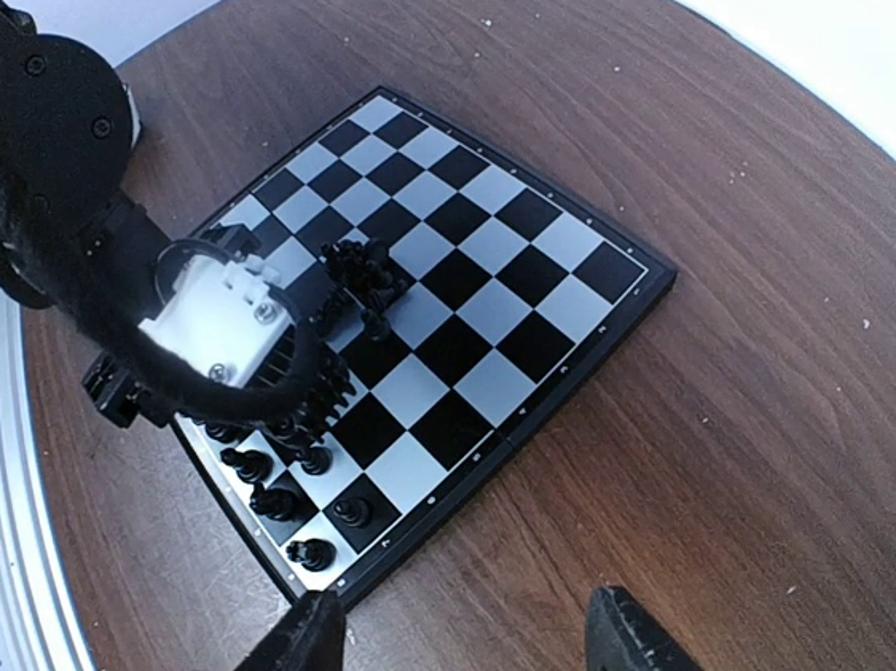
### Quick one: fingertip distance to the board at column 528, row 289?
231 mm

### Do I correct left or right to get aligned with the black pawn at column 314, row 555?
left

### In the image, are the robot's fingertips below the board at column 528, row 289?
yes

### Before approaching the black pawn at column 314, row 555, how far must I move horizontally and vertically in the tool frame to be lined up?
left by 74 mm; down by 119 mm

